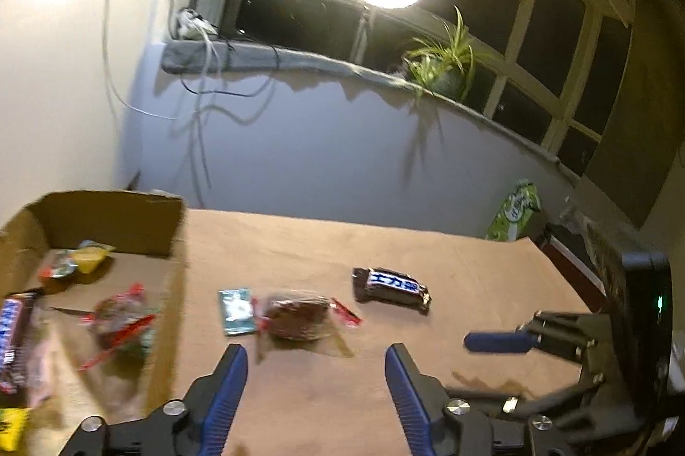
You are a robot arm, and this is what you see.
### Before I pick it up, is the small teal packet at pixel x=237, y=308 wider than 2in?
No.

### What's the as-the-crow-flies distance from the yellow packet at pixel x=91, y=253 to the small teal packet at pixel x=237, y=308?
My estimate is 5.3in.

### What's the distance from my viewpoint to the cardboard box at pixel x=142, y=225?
8.9in, roughly.

